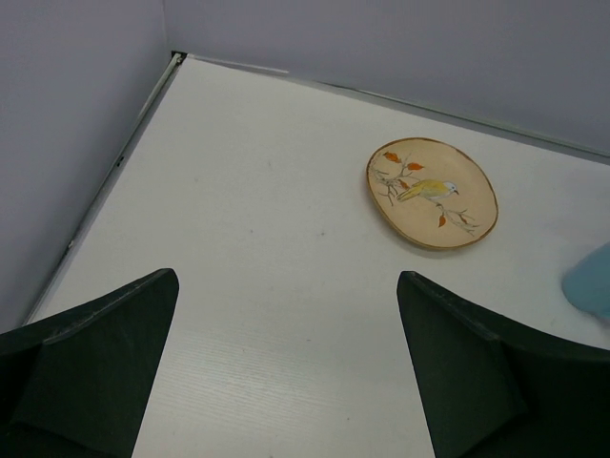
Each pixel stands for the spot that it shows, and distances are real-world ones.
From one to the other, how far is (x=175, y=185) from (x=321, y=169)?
20.9 cm

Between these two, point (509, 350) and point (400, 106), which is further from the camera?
point (400, 106)

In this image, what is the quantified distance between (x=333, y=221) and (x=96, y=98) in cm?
34.8

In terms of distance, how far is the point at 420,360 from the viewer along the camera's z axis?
123 millimetres

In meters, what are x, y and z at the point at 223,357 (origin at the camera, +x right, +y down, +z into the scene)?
(-0.084, 0.132, 0.403)

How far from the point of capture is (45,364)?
0.073m

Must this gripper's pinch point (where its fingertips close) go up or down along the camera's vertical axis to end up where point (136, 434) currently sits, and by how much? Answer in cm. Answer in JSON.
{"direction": "down", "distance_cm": 4.6}

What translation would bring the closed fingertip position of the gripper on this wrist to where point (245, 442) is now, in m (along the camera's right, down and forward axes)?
(-0.049, 0.188, 0.216)

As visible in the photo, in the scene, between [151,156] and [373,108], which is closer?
[151,156]

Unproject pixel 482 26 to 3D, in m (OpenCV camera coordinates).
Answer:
(0.267, -0.307, 0.541)

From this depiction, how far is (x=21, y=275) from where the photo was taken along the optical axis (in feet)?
1.351

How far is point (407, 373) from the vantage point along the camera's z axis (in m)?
0.422

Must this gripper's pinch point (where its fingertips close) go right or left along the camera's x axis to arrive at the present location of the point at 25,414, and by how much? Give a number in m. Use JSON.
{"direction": "left", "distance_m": 0.046}

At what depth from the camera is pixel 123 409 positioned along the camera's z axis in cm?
10.6

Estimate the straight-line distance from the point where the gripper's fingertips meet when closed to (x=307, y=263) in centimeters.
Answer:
32.4

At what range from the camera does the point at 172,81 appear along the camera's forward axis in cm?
60.5

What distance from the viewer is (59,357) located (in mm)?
78

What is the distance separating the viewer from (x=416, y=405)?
40.5cm

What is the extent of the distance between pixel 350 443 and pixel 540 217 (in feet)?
1.468

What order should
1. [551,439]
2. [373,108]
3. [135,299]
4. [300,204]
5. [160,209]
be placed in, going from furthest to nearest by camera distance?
[373,108], [300,204], [160,209], [135,299], [551,439]

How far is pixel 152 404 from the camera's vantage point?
0.370 metres

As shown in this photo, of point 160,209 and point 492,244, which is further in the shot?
point 492,244

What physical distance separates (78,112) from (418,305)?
1.566 feet

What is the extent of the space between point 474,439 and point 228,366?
0.347 meters

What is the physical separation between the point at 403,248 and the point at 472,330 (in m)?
0.430

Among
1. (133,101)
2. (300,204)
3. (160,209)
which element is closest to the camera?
(160,209)

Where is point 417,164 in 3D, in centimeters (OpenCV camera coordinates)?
(18.2, -10.9, 57.7)
